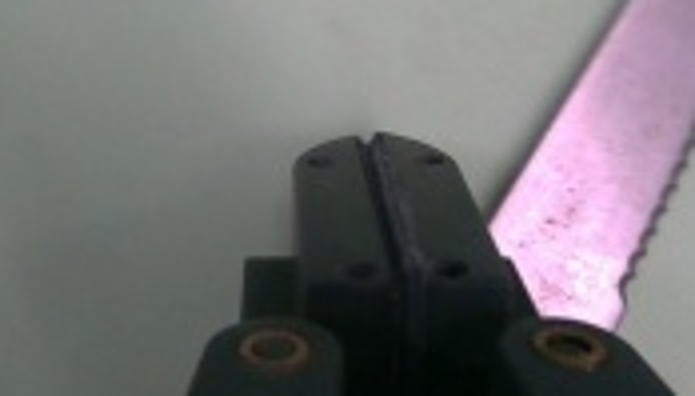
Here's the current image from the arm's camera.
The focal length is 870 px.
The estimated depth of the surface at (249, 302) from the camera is 8 centimetres.
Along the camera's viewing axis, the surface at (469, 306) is 8 centimetres out.
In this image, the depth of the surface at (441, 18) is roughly 11 centimetres.
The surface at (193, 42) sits 11 centimetres from the camera.
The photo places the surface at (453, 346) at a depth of 8 centimetres.
